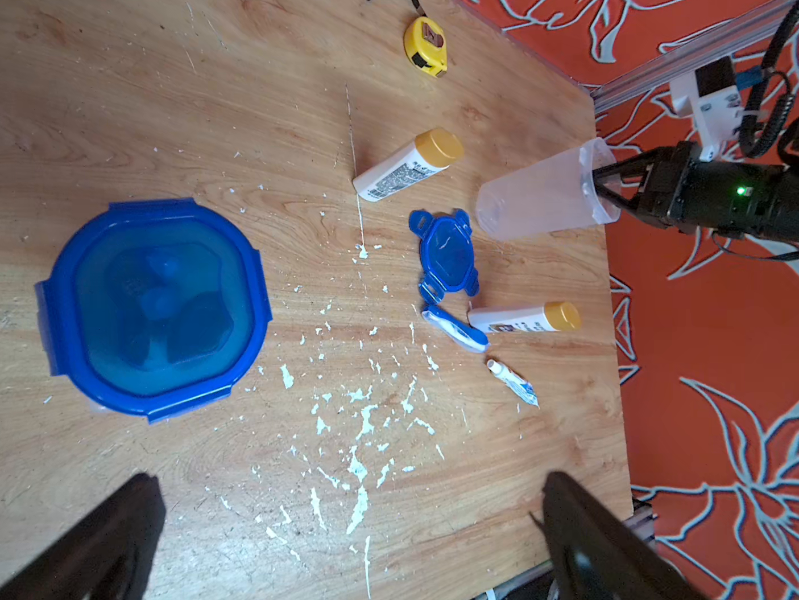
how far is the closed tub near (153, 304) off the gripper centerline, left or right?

Left: 3.2 inches.

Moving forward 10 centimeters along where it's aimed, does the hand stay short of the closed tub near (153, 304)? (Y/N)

N.

